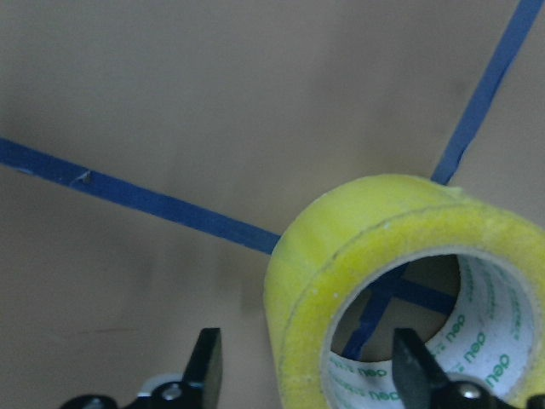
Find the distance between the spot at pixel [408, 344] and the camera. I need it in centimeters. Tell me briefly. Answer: Around 14.0 centimetres.
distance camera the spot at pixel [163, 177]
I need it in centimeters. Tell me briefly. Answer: It's 16.0 centimetres away.
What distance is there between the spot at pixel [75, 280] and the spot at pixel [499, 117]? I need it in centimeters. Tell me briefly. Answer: Close to 19.4 centimetres.
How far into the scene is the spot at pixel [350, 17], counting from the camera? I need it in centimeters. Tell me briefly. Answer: About 15.3 centimetres from the camera.
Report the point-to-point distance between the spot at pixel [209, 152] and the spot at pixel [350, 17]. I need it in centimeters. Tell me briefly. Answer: Best guess: 7.6 centimetres.
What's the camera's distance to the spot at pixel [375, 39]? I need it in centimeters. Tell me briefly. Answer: The depth is 15.6 centimetres.
